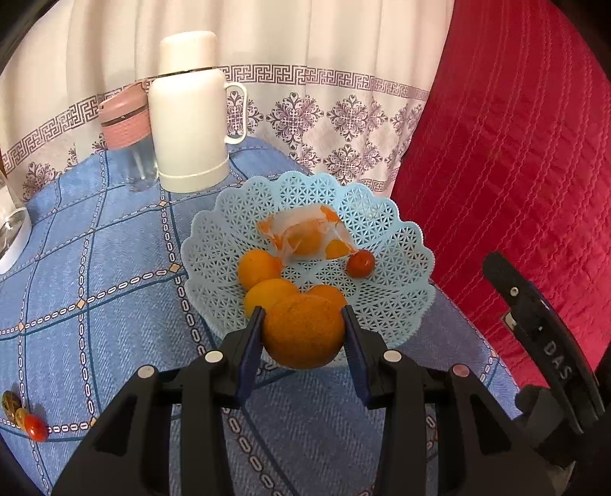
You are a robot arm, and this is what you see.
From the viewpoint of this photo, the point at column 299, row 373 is 16 centimetres away.
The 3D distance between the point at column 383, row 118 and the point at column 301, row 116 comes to 37 centimetres.
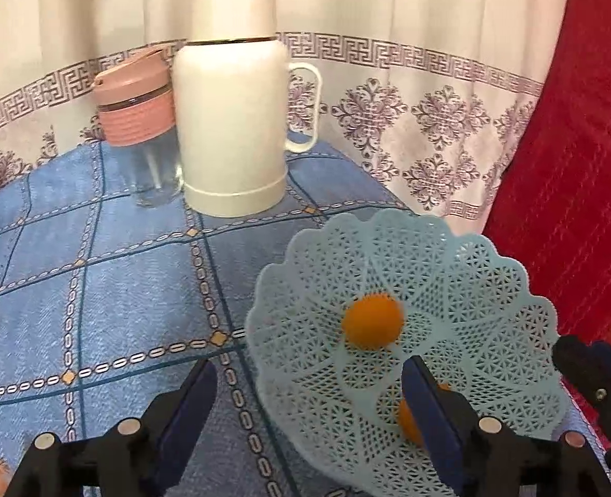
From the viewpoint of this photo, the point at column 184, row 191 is 37 centimetres away.
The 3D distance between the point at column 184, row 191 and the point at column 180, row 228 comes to 8 centimetres.
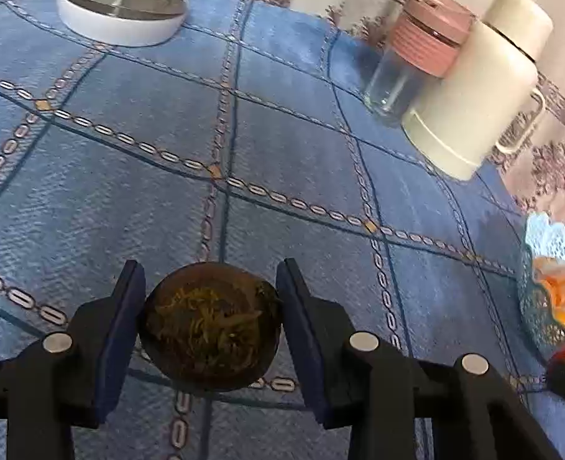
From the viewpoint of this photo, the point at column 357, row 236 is 27 centimetres away.
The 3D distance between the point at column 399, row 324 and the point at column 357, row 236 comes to 7 centimetres.
